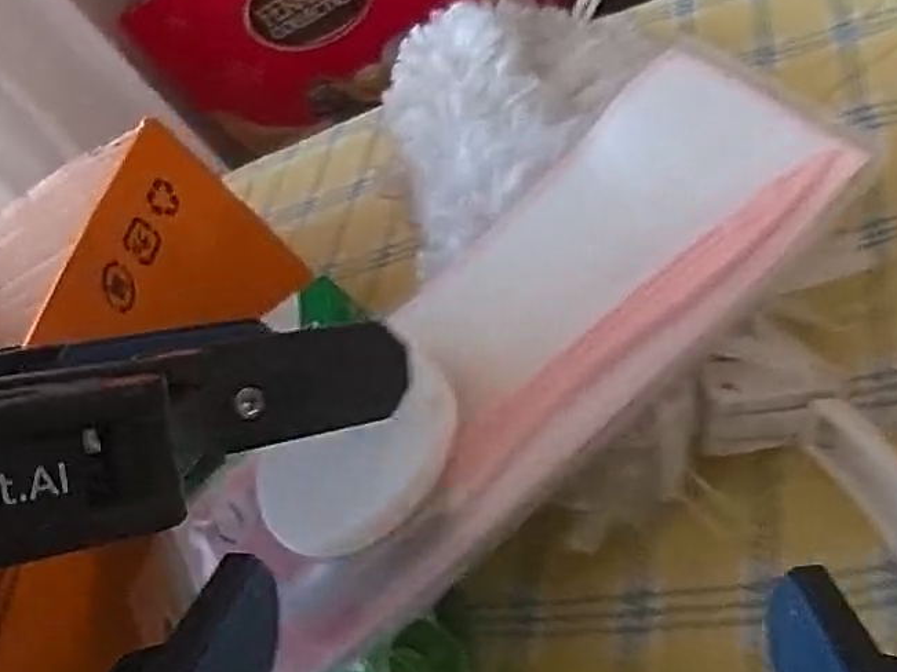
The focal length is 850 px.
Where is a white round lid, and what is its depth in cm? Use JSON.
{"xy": [316, 477], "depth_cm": 15.5}
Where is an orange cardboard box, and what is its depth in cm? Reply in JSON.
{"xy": [131, 241], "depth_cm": 24.2}
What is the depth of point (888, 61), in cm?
23.4
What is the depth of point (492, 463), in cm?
15.5
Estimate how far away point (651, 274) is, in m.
0.16
